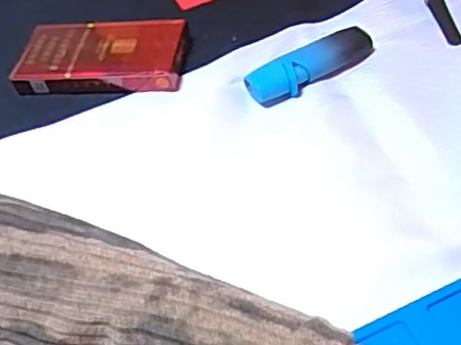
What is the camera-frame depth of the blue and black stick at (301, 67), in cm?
36.1
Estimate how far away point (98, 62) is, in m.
0.366
